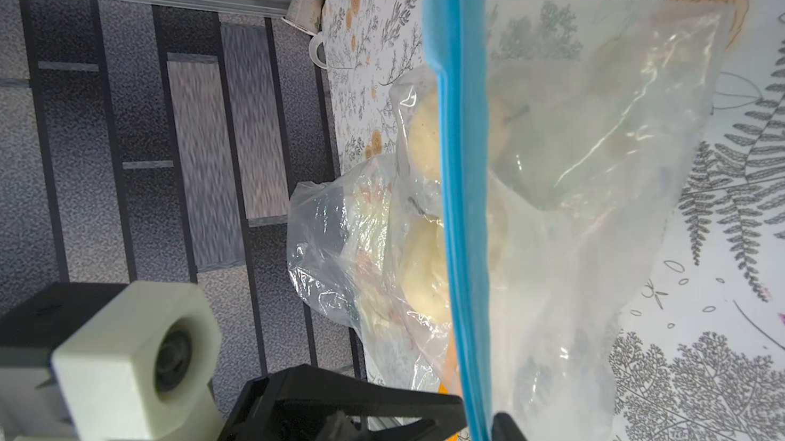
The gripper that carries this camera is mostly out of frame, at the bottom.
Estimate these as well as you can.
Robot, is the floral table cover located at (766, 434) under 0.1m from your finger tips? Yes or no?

No

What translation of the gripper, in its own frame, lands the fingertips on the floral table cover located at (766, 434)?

0.157m to the right / 0.061m down / 0.044m forward

